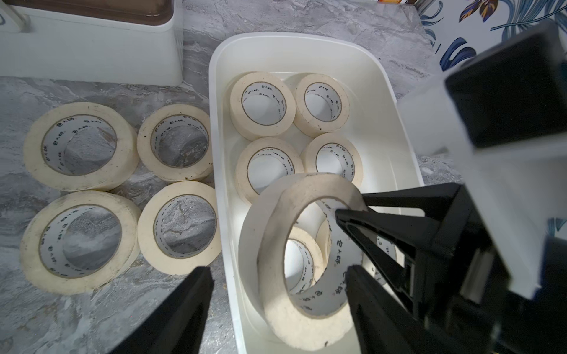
> If every pixel's x were replaced by width minus x, which side would the tape roll @ 54,129 land on, right or left? Format: JSON
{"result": "right"}
> Would turning the camera left reduce the error in centring the shallow off-white plastic storage box @ 128,48? Format: JSON
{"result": "yes"}
> If I poke the shallow off-white plastic storage box @ 128,48 on its right side, will it slide toward the centre of the photo? Format: JSON
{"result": "no"}
